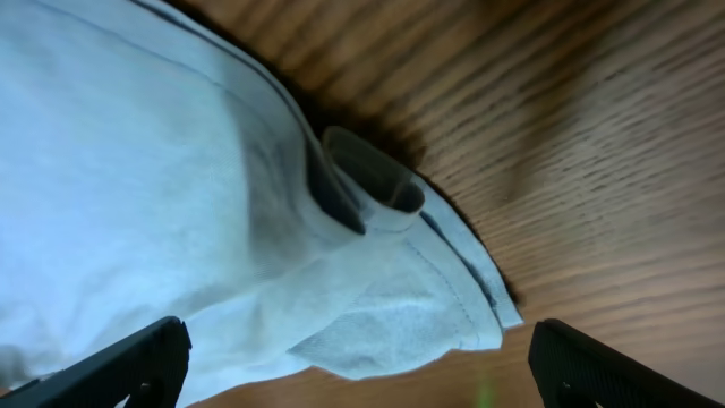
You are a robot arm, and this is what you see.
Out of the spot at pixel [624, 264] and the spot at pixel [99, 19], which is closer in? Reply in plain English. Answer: The spot at pixel [99, 19] sits closer.
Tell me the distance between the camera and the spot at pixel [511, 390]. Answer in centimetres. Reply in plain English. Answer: About 20.4 cm.
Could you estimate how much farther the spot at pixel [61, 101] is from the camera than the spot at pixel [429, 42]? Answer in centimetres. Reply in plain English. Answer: by 2.9 cm
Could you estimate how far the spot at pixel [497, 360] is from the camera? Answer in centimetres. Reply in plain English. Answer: Roughly 18.0 cm.
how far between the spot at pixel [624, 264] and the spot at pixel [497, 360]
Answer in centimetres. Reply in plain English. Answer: ~9.0 cm
